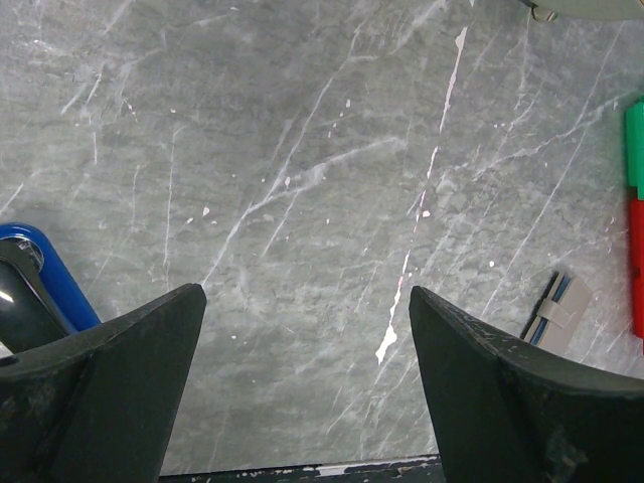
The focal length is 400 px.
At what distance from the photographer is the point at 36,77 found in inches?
9.14

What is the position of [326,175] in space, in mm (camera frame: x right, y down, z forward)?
(5, -57, 326)

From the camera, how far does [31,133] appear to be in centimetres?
23.6

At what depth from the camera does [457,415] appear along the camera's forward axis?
0.10 m

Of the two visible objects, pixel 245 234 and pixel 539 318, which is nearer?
pixel 245 234

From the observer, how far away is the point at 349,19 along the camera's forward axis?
12.29 inches

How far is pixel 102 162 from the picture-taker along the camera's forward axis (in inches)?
10.01

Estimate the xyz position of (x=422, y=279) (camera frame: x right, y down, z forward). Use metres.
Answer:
(0.100, 0.035, 0.390)

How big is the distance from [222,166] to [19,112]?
0.404 ft

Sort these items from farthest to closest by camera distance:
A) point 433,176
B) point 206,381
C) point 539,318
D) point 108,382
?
point 539,318 > point 433,176 > point 206,381 > point 108,382

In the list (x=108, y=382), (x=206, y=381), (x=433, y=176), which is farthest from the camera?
(x=433, y=176)

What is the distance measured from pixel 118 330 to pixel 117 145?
0.660ft

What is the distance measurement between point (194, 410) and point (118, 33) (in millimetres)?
273

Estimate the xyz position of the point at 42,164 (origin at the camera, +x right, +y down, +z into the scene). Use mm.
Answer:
(-172, -49, 240)

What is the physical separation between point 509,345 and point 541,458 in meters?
0.03

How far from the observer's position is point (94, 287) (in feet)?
0.87

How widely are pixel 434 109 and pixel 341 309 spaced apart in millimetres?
203

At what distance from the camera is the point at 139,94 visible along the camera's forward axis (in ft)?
0.84

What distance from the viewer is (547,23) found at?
1.342 ft

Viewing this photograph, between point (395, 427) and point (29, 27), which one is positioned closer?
point (29, 27)

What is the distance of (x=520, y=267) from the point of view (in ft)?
1.49

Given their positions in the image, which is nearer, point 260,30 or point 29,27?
point 29,27

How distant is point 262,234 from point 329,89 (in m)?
0.13
